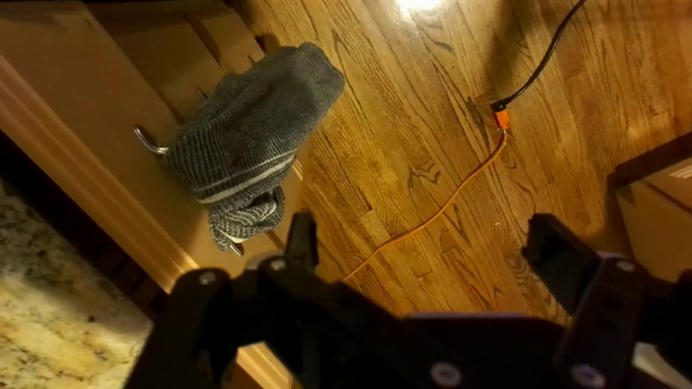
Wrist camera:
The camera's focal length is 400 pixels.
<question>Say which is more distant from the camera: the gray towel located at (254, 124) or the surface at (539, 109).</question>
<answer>From the camera's viewpoint, the farther of the gray towel located at (254, 124) and the surface at (539, 109) is the surface at (539, 109).</answer>
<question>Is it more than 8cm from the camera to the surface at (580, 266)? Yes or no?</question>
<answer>Yes.</answer>
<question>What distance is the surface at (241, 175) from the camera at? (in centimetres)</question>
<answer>From the viewpoint of this photo, the surface at (241, 175) is 31.4cm away.</answer>
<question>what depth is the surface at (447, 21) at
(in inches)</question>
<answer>From the viewpoint of this photo, the surface at (447, 21) is 39.3in away.</answer>
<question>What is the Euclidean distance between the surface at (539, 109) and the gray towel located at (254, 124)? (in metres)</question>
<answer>The distance from the surface at (539, 109) to the gray towel located at (254, 124) is 0.966m.</answer>
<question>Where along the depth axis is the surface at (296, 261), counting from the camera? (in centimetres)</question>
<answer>The camera is separated from the surface at (296, 261) by 12.2cm.</answer>
